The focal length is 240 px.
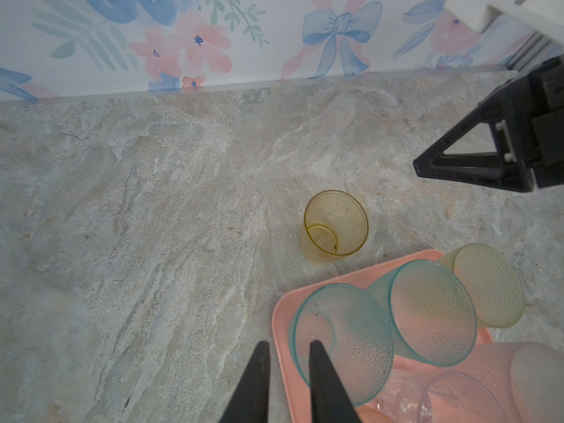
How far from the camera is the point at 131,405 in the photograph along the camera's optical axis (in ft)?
0.802

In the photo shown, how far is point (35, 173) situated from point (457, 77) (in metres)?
0.774

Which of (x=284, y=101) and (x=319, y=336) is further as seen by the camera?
(x=284, y=101)

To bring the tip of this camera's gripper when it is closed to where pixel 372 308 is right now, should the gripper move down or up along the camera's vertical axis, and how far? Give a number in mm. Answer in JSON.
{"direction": "down", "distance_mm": 21}

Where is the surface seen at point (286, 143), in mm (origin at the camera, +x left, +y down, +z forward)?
(-7, -103, 393)

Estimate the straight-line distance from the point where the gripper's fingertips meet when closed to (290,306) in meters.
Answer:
0.201

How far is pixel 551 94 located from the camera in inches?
4.78

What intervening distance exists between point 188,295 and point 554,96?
34.3 cm

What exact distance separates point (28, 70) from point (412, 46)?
25.85 inches

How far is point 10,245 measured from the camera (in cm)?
29.3

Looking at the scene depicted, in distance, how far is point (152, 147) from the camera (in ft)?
1.198

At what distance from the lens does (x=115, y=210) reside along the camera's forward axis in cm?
32.2

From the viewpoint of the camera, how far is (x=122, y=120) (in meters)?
0.378

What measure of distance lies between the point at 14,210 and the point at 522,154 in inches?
20.11

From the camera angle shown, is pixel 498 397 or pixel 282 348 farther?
pixel 282 348

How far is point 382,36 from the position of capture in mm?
451

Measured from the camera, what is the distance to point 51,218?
0.310m

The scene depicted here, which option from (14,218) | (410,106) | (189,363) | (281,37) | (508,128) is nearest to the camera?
(508,128)

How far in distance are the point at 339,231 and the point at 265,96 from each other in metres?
0.265

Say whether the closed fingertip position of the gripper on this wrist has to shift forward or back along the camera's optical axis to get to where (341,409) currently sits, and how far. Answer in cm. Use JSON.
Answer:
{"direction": "back", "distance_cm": 3.4}

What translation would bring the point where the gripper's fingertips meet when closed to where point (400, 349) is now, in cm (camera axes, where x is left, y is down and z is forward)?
(-9.0, 4.8, 8.6)

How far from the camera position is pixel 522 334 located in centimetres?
31.1

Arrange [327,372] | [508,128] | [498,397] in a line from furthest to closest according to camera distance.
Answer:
[498,397] > [508,128] > [327,372]

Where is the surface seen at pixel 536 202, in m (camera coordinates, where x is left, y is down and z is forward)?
(-0.454, -0.014, 0.403)

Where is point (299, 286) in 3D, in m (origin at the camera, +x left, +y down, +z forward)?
(-0.023, 0.092, 0.306)

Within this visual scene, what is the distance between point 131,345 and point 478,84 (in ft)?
2.513

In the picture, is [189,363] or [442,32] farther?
[442,32]
